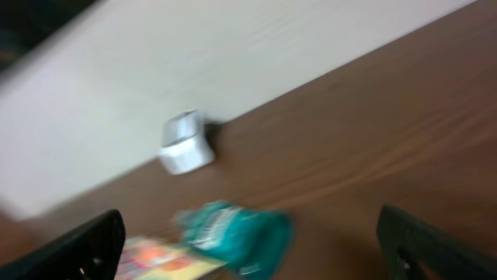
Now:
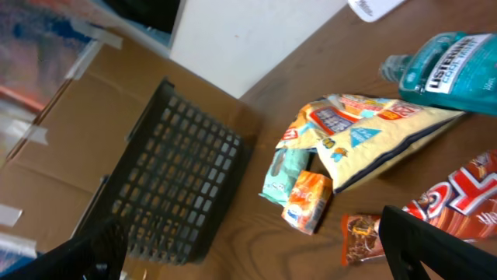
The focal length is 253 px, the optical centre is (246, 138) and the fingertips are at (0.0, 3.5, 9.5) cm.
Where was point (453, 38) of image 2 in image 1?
[215, 207]
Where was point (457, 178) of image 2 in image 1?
out of view
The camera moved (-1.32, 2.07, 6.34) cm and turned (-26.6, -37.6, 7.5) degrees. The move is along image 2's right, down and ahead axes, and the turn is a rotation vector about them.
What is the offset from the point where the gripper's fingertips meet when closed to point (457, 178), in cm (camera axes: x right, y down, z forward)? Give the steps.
Match in image 1: out of view, so can't triangulate
Estimated depth: about 16.6 cm
Right of the camera: about 14.0 cm
Down from the camera: about 2.6 cm
Offset = (right, down, depth) - fingertips = (14.0, 2.6, 16.6) - (0.0, 3.5, 9.5) = (14.0, -0.9, 7.1) cm
Between the fingers? no
